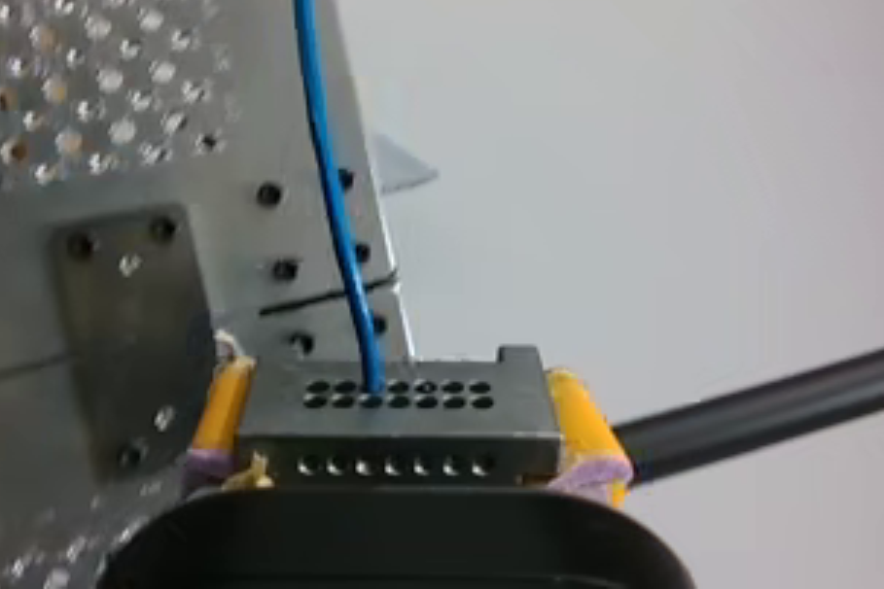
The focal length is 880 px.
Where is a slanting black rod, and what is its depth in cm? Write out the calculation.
Position in the image: (789, 400)
Edge pixels: (808, 372), (825, 428)
Size in pixels = √((825 − 808)² + (428 − 372)²) = 59 px
True size ≈ 2.7 cm
Distance from the camera = focal length × true size ÷ size in pixels = 880 × 2.7 ÷ 59 = 40.3 cm
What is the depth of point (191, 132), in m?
0.347
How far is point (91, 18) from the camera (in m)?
0.340
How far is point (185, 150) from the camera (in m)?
0.347
